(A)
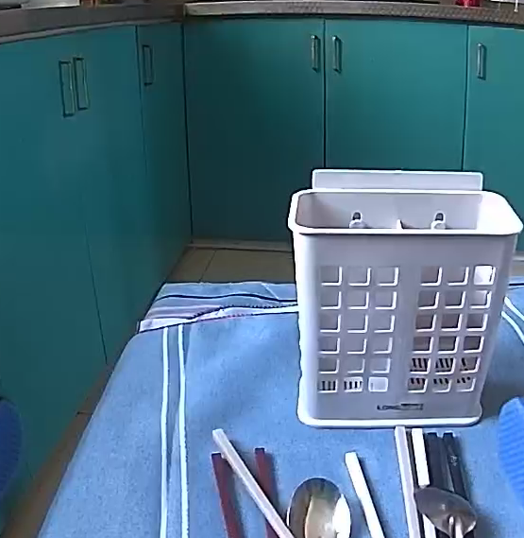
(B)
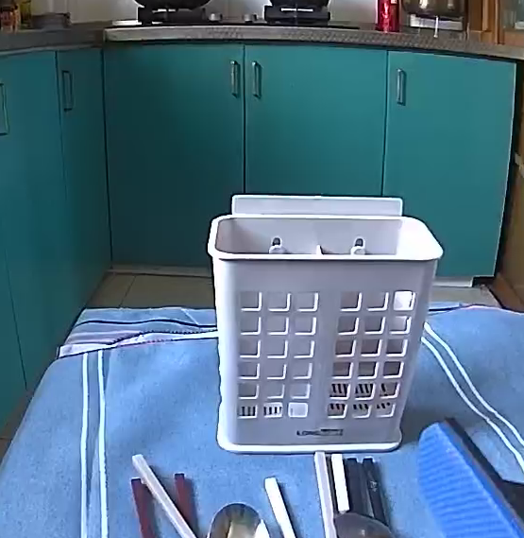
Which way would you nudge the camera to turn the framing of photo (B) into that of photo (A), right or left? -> left
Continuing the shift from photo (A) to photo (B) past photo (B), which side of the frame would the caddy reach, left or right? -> left
